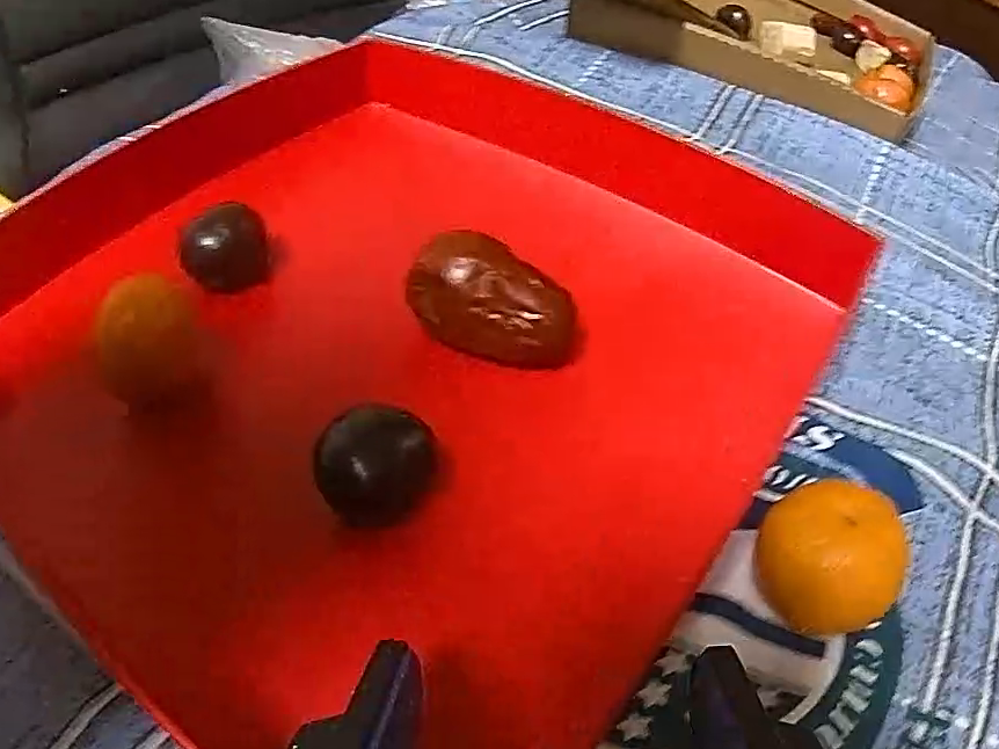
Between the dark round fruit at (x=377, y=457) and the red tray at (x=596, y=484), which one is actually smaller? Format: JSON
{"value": "dark round fruit"}
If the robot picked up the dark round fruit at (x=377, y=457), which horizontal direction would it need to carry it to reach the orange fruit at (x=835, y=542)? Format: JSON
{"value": "right"}
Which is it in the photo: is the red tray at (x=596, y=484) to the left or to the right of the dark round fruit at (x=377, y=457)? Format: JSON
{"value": "right"}
